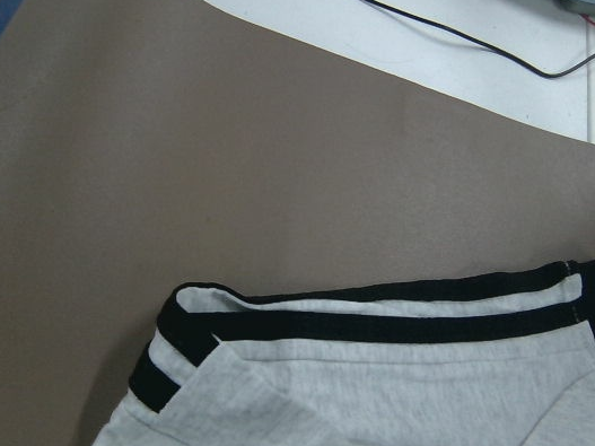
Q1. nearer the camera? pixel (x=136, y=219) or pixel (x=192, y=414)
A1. Pixel (x=192, y=414)

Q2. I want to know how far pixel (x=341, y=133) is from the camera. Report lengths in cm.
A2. 26.8cm

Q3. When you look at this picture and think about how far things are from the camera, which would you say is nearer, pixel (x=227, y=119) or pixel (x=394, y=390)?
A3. Pixel (x=394, y=390)

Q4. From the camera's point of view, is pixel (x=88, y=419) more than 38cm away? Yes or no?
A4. No

